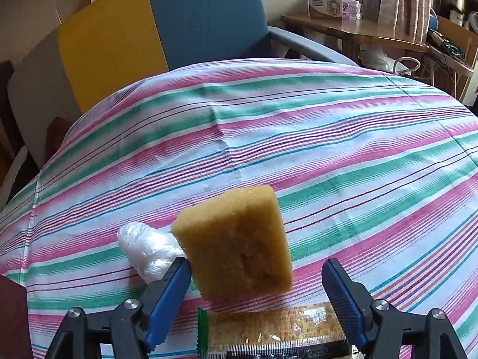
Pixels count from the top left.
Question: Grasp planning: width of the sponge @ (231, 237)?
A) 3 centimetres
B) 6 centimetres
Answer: B

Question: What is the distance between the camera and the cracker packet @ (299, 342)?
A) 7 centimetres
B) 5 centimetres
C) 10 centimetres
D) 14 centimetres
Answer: C

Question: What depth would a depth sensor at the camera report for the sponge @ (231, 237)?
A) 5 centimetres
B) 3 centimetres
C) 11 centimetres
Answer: C

